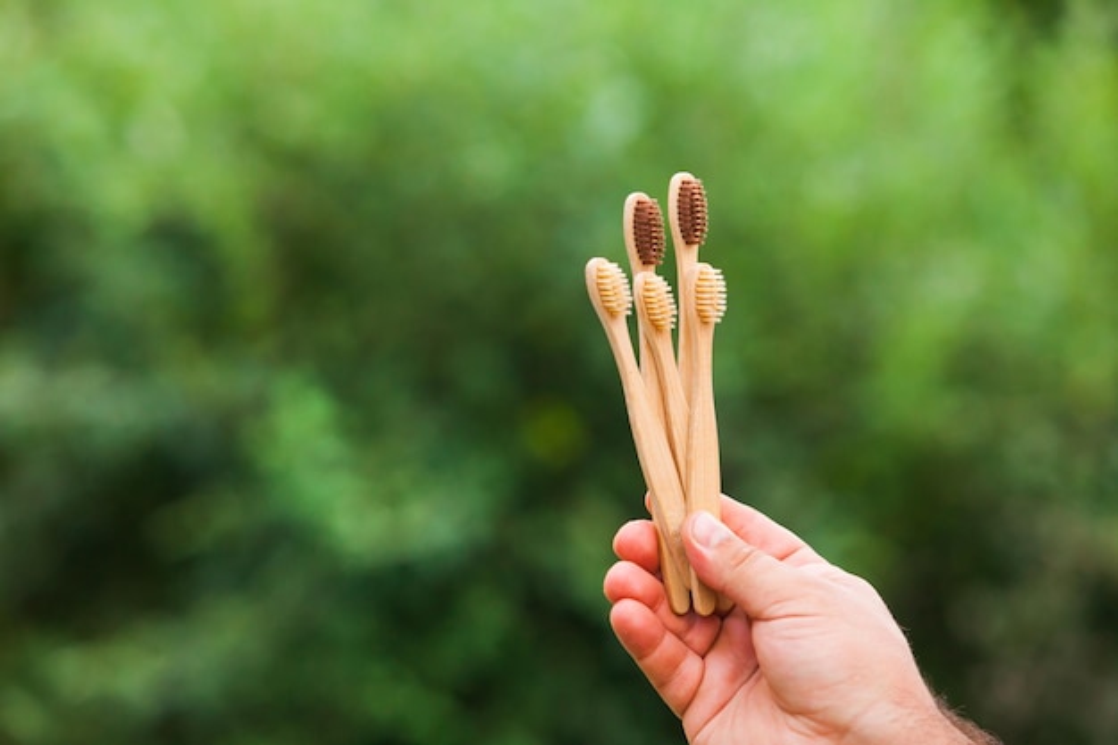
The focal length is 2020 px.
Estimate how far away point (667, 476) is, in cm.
84.4
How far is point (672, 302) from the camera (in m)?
0.839
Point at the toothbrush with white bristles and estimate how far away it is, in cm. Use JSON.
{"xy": [640, 415], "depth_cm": 84.0}
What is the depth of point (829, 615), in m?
0.831
